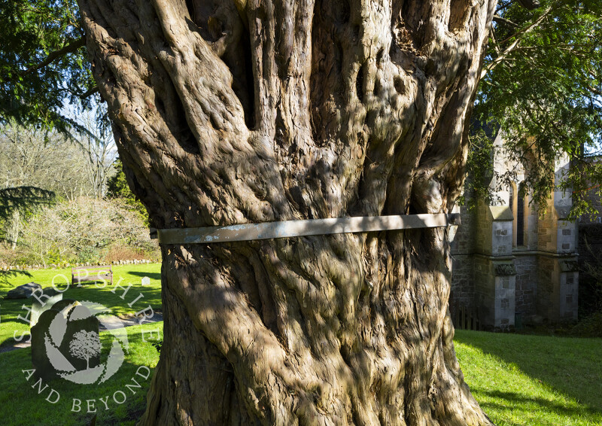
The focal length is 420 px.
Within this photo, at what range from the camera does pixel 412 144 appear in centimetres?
256

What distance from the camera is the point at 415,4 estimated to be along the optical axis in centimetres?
268

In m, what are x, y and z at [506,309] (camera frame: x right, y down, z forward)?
(7.42, 3.48, 15.15)

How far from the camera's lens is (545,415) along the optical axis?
467 centimetres

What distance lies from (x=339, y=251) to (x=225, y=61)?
131cm

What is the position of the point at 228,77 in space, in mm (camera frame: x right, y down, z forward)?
(-399, -743, 2312)

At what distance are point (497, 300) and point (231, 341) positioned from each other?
49.6 feet

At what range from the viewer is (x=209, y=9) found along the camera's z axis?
2.54m

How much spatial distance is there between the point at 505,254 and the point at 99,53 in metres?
15.7

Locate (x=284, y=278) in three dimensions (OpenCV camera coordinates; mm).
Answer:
(-83, 324, 2070)

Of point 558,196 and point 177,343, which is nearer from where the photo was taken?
point 177,343

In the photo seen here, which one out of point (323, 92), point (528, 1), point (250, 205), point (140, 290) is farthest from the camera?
point (140, 290)

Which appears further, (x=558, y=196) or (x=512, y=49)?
(x=558, y=196)

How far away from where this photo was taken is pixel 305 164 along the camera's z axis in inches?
88.0

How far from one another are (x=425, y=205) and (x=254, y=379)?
148 cm

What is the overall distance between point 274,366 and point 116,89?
168 centimetres

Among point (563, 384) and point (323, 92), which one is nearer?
point (323, 92)

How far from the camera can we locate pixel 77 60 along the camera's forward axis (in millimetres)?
7207

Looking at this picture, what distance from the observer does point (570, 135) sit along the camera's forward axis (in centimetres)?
694

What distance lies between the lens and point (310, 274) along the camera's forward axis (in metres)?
2.10

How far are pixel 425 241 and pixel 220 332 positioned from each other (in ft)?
4.78

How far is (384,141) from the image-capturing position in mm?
2387

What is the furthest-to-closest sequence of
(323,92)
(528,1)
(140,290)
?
(140,290) > (528,1) > (323,92)
